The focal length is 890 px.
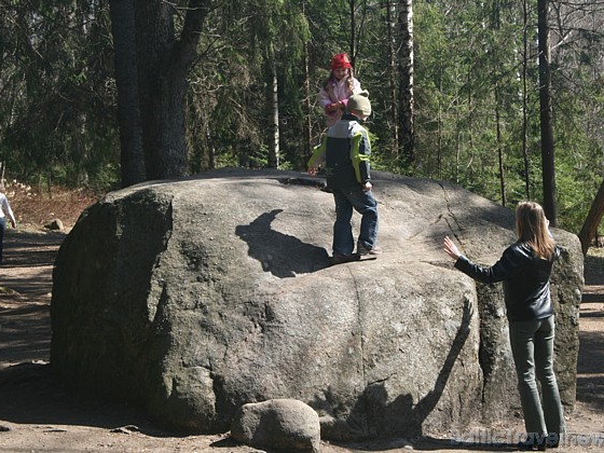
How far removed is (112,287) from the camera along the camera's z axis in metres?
6.77

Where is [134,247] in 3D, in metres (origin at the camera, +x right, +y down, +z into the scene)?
(-1.28, 0.16, 6.80)

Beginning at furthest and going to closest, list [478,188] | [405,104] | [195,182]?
[478,188]
[405,104]
[195,182]

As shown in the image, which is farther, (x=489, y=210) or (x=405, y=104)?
(x=405, y=104)

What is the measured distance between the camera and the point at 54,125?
51.9ft

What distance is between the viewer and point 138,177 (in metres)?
14.3

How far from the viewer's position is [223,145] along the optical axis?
2573 cm

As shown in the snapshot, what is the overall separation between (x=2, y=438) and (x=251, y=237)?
2248mm

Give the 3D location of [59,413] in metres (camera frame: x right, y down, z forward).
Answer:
(-1.82, 1.40, 6.67)

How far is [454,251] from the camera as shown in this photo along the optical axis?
20.2 feet

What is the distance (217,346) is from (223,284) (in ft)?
1.62

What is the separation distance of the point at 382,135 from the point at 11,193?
11.2 metres

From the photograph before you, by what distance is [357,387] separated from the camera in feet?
20.2

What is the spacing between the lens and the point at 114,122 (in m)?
16.3

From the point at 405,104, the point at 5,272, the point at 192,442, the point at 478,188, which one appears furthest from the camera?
the point at 478,188

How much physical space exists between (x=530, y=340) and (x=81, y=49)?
12661 mm

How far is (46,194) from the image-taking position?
2782 centimetres

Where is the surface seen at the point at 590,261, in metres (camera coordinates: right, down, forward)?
(6.42, 0.78, 19.63)

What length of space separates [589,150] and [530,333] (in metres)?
19.7

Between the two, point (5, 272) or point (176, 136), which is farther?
point (5, 272)

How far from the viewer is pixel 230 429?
5940 millimetres

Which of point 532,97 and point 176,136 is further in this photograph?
point 532,97

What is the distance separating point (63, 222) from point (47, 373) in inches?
733
